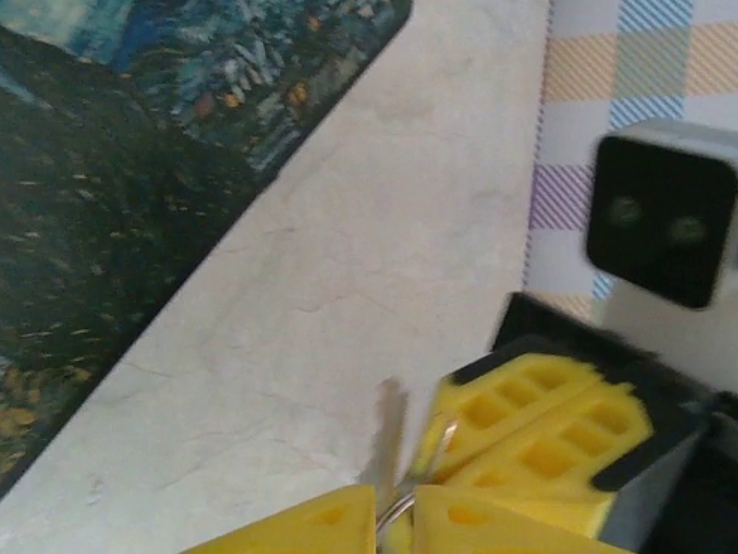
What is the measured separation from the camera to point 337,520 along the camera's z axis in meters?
0.077

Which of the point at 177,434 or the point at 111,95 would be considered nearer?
the point at 111,95

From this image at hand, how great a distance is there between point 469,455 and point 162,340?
0.567 feet

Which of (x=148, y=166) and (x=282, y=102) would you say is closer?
(x=148, y=166)

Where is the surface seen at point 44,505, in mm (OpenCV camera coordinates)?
(-119, 84, 216)

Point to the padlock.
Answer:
(401, 508)

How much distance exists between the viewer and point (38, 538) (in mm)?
215

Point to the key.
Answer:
(389, 431)

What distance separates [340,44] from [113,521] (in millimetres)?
209

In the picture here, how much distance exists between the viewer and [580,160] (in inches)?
31.11

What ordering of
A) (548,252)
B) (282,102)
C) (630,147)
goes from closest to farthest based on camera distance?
(630,147) → (282,102) → (548,252)

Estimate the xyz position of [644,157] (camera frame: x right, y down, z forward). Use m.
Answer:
(0.072, -0.031, 0.150)

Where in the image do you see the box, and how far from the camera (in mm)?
(101,154), 131 mm

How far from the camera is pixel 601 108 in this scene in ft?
2.559

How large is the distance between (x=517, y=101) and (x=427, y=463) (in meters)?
0.609

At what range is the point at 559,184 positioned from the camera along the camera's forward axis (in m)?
0.803

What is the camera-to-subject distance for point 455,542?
0.069m

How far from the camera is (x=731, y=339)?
0.523ft

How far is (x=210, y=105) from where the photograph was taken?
157mm
